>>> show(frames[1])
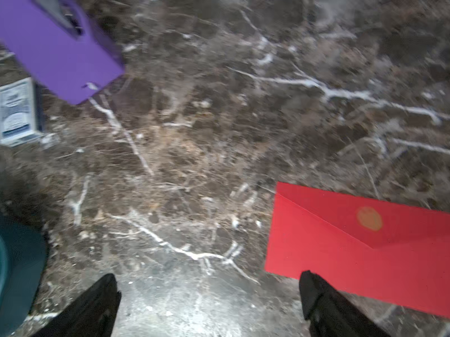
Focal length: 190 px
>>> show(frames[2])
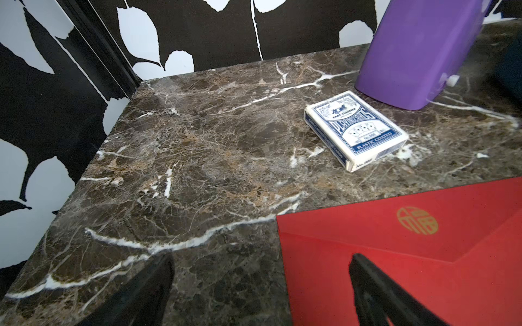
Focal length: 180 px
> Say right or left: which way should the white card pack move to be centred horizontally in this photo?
left
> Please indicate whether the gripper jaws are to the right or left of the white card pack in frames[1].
right
